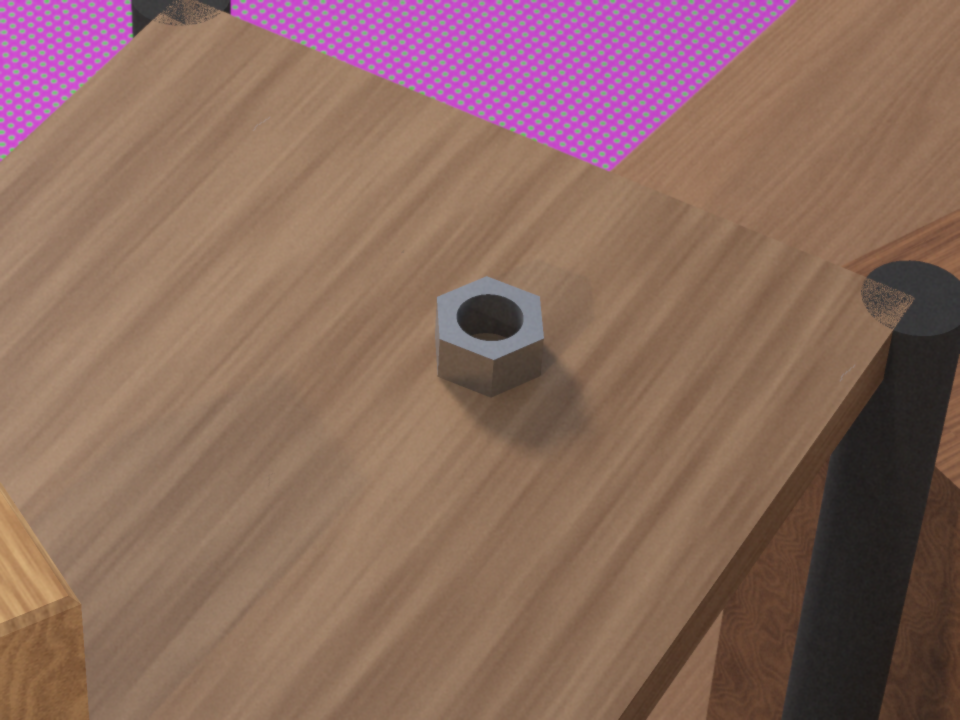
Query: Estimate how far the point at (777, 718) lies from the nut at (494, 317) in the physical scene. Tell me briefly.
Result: Estimated: 21.7 cm.
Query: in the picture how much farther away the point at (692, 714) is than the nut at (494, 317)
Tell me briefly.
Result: Roughly 35.7 cm farther from the camera.
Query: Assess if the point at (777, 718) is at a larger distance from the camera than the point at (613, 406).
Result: yes
